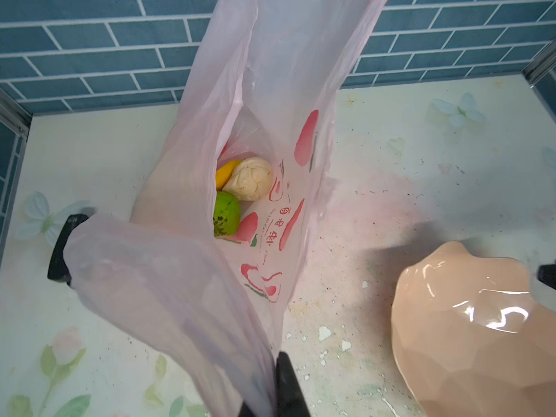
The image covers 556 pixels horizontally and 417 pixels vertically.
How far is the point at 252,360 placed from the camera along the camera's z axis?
88mm

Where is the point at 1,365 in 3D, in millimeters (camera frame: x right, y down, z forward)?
(-391, 206, 299)

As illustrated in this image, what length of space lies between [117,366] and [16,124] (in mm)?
508

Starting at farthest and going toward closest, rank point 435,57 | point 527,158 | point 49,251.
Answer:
point 435,57 → point 527,158 → point 49,251

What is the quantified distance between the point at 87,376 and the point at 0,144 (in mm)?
466

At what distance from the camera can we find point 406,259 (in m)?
0.404

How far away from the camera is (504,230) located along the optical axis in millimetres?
444

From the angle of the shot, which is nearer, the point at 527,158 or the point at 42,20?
the point at 42,20

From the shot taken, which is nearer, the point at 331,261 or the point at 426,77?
the point at 331,261

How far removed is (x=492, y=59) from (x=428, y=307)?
0.610 meters

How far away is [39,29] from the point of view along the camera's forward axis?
1.271 feet

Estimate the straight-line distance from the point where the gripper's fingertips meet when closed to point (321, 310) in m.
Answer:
0.294

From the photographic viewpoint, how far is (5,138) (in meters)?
0.469

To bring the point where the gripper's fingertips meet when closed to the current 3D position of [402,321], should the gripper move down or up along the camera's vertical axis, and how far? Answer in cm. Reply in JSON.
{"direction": "down", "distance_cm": 9.8}

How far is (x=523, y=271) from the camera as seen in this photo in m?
0.339

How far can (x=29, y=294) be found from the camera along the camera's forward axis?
339 millimetres

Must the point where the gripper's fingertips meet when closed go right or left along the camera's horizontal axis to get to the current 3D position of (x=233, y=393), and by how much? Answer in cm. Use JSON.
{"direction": "left", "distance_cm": 1.9}

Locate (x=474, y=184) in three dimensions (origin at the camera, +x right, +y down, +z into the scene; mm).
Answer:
(390, -41, 481)

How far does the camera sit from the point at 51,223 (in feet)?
1.267

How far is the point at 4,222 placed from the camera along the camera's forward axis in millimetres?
430

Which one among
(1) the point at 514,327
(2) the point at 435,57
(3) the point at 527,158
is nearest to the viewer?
(1) the point at 514,327

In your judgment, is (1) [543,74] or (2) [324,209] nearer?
(2) [324,209]

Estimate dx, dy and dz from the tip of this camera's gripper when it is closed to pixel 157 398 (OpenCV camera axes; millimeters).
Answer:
(-162, 186, 209)

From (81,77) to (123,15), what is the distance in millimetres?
156

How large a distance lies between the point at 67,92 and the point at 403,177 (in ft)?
2.262

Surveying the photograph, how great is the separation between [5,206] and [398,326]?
28.66 inches

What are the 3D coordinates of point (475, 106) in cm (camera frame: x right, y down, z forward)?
(45.2, -21.5, 57.0)
